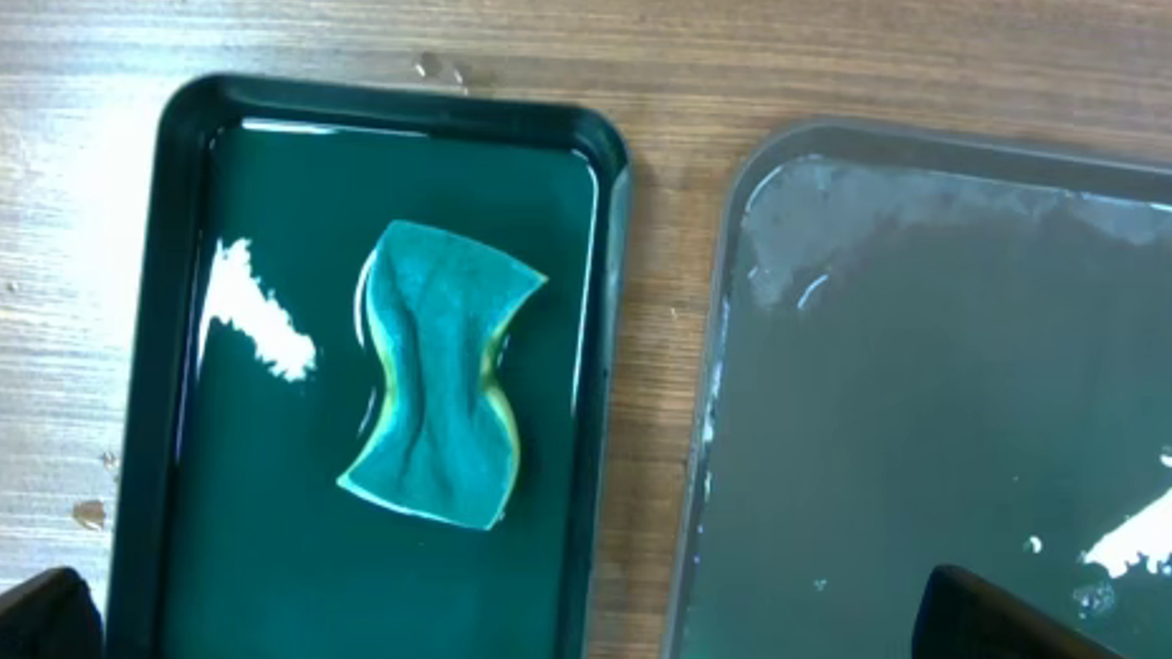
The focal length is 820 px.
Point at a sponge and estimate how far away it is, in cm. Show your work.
Position in the image: (433, 470)
Edge pixels: (422, 516), (461, 239)
Apparent size = √((461 − 422)² + (516 − 239)²) = 280 px
Physical size ≈ 11.2 cm
Distance from the camera = focal length × physical size ÷ apparent size = 820 × 11.2 ÷ 280 = 32.8 cm
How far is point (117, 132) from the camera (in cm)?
36.4
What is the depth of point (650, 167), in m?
0.361
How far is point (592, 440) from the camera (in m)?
0.349
